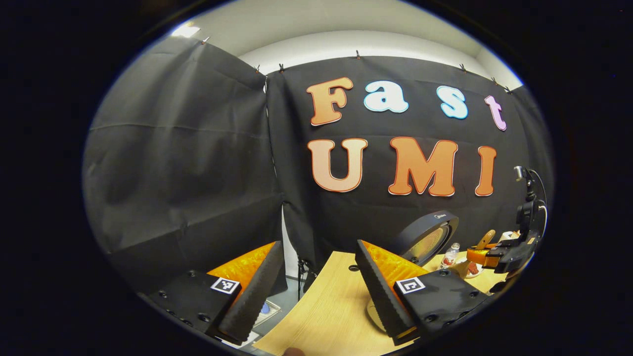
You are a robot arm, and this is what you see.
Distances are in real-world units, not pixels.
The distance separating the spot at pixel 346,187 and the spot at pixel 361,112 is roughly 45.4 cm.
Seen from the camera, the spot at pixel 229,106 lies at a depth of 61.8 cm.
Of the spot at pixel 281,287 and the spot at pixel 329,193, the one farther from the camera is the spot at pixel 281,287.
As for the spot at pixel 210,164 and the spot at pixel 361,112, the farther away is the spot at pixel 361,112.
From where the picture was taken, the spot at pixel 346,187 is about 82.1 cm away.
